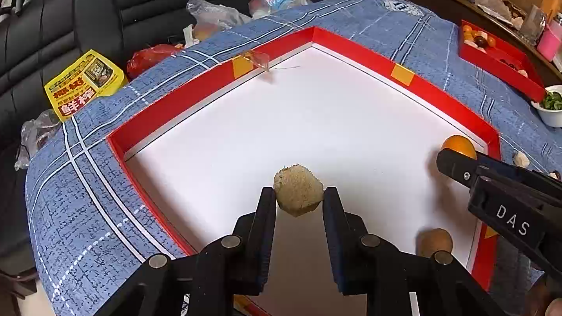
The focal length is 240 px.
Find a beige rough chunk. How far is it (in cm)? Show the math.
Location: (299, 189)
Edge pixels: (290, 165), (306, 213)
Span in pixels = sqrt((306 - 290)**2 + (213 - 165)**2) = 51 px
Real span ~ 2.6 cm
Distance from the camera = focal length * real span / span in pixels = 240 * 2.6 / 51 = 12.2 cm
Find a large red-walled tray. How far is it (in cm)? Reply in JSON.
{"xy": [403, 75], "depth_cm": 25.0}
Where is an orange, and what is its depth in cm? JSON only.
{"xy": [458, 147], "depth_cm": 15.4}
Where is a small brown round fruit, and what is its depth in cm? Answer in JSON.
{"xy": [434, 242], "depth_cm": 11.9}
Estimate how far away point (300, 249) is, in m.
0.131
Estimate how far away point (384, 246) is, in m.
0.071
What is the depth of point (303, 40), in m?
0.279
